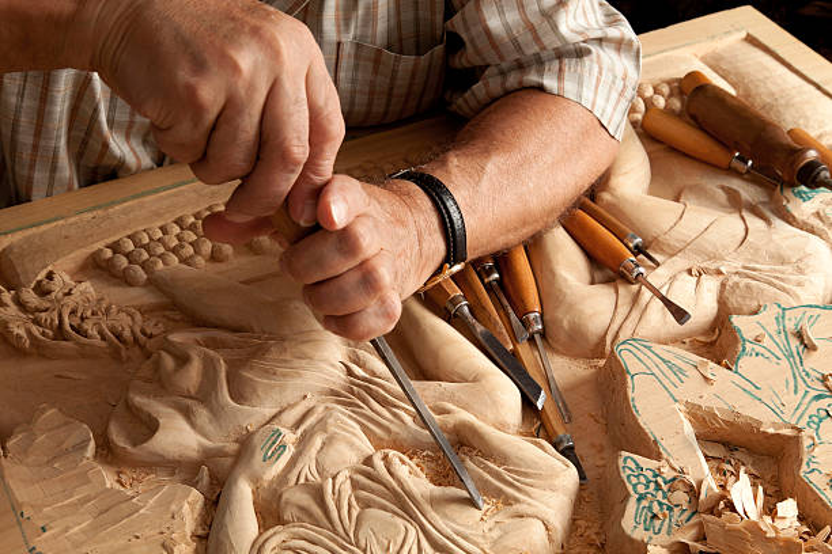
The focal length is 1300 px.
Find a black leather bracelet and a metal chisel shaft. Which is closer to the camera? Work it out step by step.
Black leather bracelet: pixel (443, 211), depth ~ 84.1 cm
Metal chisel shaft: pixel (394, 368), depth ~ 75.0 cm
Comparison: 75.0 < 84.1
Closer to the camera: metal chisel shaft
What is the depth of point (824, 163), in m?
0.918
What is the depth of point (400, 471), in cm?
73.0
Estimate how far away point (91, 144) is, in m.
0.943
